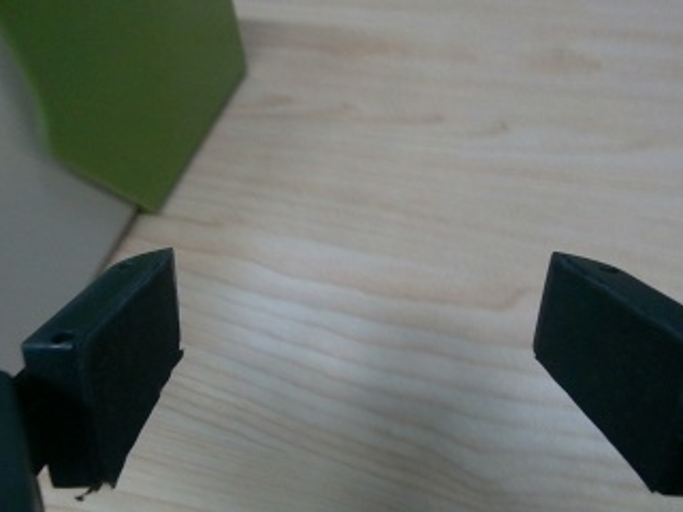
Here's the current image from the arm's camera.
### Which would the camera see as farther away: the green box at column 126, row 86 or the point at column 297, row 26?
The point at column 297, row 26

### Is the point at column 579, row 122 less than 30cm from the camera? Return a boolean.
True

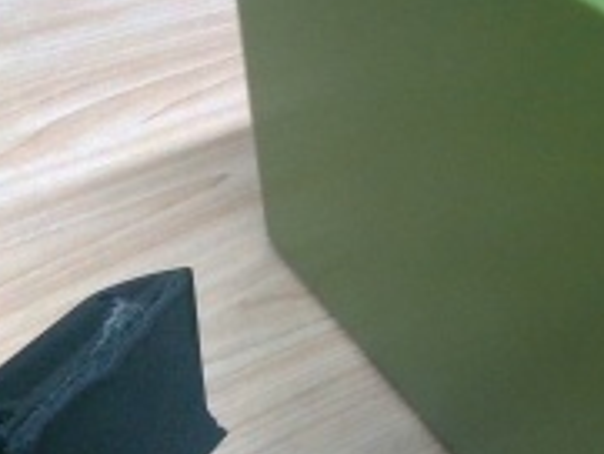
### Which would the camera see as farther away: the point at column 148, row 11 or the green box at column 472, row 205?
The point at column 148, row 11

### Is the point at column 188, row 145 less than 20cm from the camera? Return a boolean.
False

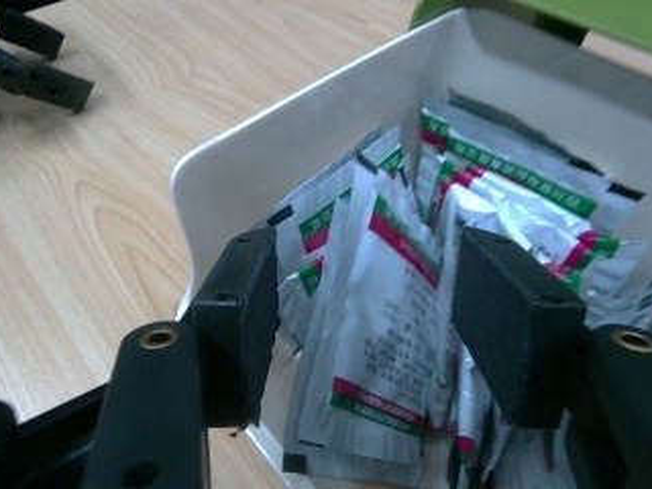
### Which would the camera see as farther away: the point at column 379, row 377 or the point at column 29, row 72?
The point at column 29, row 72

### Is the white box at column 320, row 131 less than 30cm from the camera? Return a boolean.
True

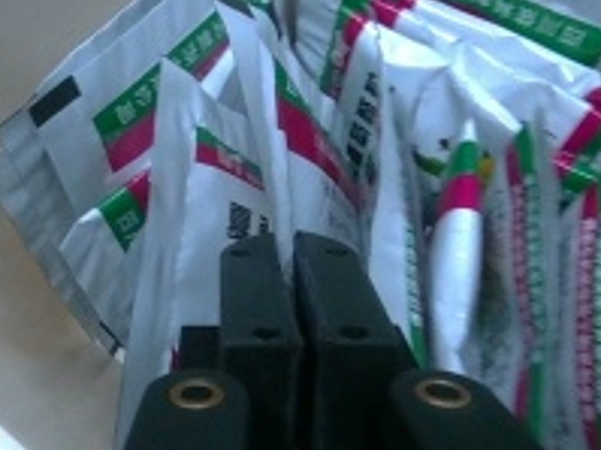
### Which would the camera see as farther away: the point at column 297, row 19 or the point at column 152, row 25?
The point at column 297, row 19

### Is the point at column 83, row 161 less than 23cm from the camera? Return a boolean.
True

